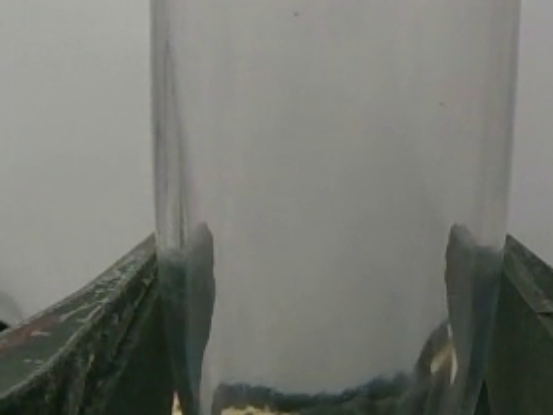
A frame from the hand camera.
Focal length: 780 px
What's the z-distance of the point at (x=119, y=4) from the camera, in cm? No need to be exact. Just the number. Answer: 64
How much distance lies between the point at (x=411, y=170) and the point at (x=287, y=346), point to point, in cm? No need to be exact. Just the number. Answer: 3
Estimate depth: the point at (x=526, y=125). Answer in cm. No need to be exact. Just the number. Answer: 56
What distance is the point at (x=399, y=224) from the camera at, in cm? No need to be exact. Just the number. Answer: 10
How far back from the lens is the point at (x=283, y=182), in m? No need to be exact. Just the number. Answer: 0.10
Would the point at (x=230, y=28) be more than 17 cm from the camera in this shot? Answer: No
